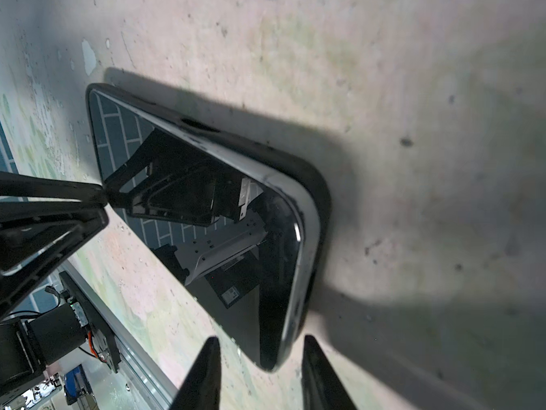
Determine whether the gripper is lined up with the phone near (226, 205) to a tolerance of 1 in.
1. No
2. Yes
1
